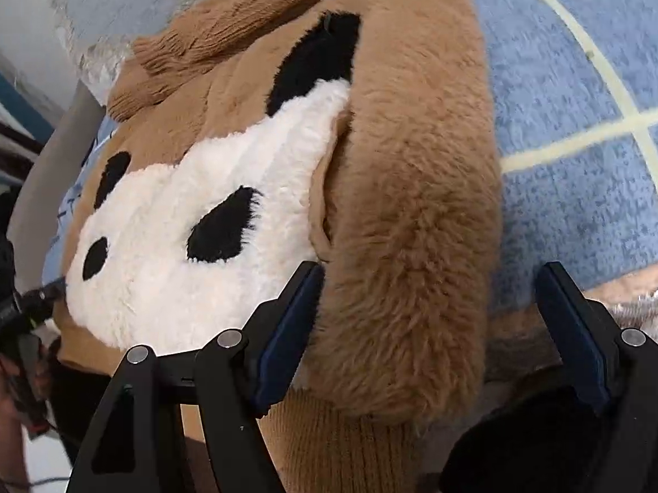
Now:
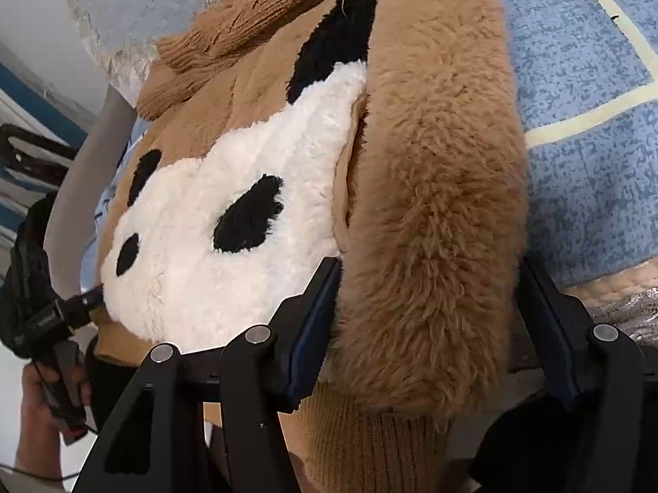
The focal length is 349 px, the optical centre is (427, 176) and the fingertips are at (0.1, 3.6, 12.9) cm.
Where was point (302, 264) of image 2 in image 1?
[278, 272]
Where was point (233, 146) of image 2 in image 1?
[208, 155]
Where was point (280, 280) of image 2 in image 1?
[256, 289]
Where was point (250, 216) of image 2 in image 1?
[225, 226]
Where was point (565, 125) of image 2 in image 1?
[538, 152]
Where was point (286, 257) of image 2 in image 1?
[263, 266]
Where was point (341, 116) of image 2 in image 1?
[321, 129]
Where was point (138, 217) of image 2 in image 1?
[106, 220]
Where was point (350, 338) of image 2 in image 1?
[331, 345]
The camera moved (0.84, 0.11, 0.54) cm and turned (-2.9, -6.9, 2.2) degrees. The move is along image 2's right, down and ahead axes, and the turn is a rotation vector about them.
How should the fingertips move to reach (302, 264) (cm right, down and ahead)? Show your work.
In image 1: (278, 272)
Lens distortion: too large to triangulate
Estimated depth ≈ 12.3 cm
Right of the camera ≈ -4.7 cm
Down from the camera ≈ 3.3 cm
From the fingertips = (right, down, depth) − fingertips = (-4.7, 3.3, 12.3) − (0.1, 3.6, 12.9) = (-4.8, -0.3, -0.6) cm
Would the fingertips close on that exact spot? maybe
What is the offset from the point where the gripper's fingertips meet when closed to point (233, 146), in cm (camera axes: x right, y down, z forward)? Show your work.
In image 1: (208, 155)
Lens distortion: too large to triangulate
Estimated depth ≈ 19.4 cm
Right of the camera ≈ -12.2 cm
Down from the camera ≈ -1.9 cm
From the fingertips = (right, down, depth) − fingertips = (-12.2, -1.9, 19.4) − (0.1, 3.6, 12.9) = (-12.3, -5.5, 6.5) cm
Would the fingertips close on that exact spot? no
